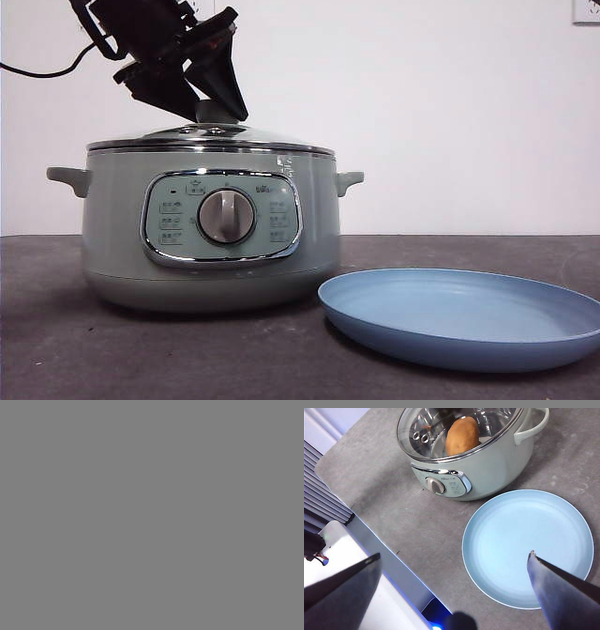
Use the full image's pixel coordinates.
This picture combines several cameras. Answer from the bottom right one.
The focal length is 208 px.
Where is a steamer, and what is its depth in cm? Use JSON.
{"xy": [498, 463], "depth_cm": 33.8}
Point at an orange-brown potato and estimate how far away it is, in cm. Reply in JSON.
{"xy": [462, 435], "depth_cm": 37.8}
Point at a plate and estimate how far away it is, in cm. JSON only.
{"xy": [526, 528], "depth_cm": 36.3}
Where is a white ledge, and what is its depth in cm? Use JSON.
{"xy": [360, 547], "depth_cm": 48.8}
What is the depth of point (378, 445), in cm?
64.2
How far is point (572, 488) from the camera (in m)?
0.37
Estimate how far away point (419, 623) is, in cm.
35.6
